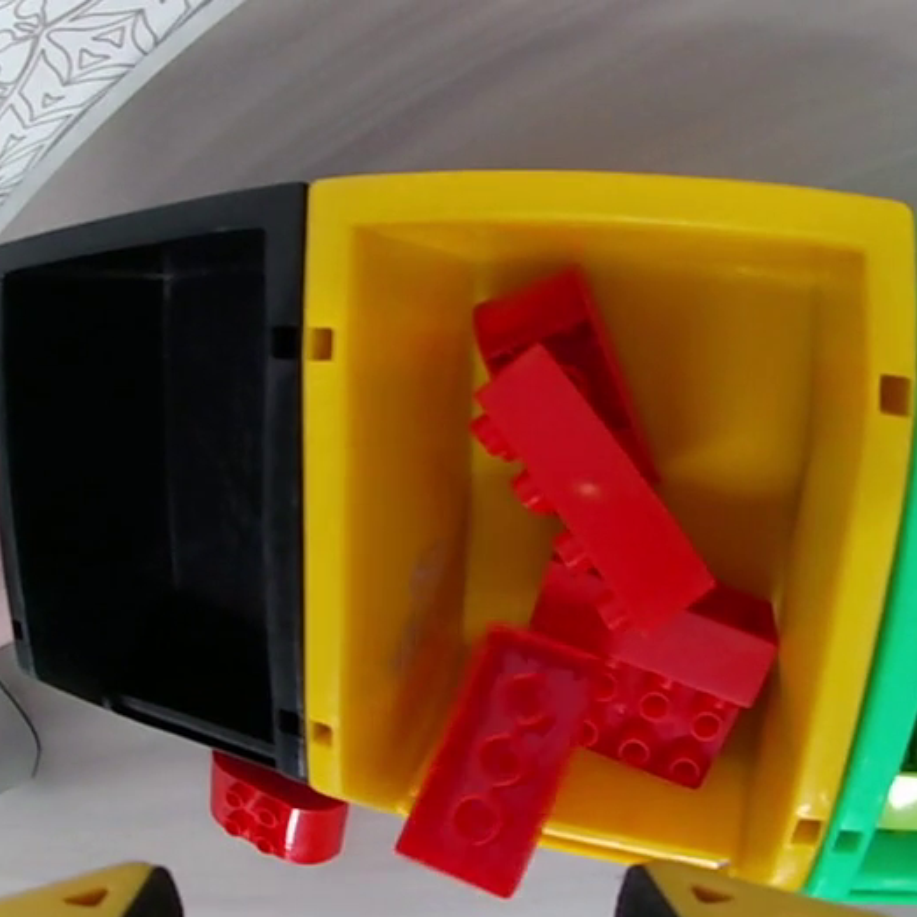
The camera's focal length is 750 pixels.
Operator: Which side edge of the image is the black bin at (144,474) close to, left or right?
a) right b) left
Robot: b)
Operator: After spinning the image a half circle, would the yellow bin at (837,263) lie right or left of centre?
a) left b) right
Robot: a)
